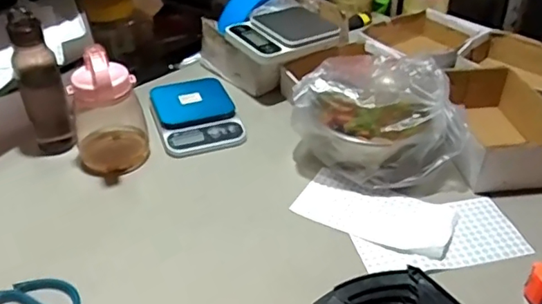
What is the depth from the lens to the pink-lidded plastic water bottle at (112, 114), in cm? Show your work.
Edge pixels: (91, 45), (117, 182)
Actual span across the line of sight ≈ 22.5 cm
Apparent span = √((117 − 91)² + (182 − 45)²) = 139 px
Focal length ≈ 540 px
Distance = focal length × actual span ÷ apparent span = 540 × 22.5 ÷ 139 = 87.4 cm
